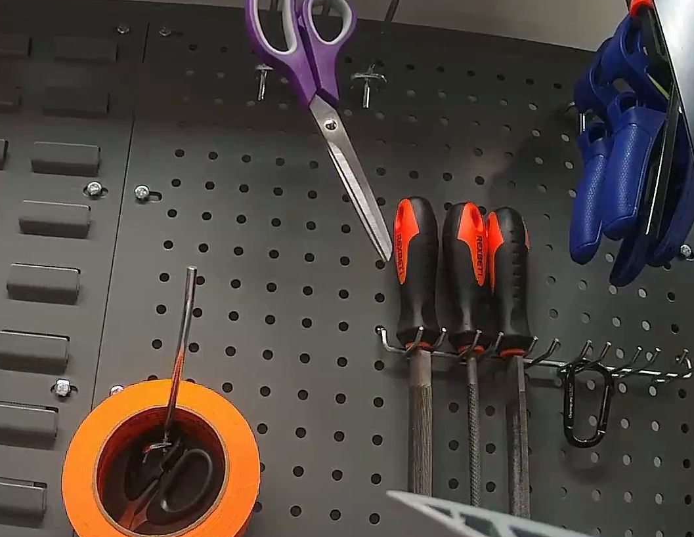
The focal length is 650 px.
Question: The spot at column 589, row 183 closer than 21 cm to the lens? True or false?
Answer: False

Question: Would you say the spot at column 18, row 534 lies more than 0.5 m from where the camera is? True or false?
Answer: False

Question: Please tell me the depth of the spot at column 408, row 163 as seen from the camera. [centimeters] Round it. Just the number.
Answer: 51

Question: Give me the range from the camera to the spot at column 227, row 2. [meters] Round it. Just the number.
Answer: 0.68

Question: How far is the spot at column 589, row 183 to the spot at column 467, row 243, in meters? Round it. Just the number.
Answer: 0.09

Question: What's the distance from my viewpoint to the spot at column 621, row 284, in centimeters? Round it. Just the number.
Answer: 45

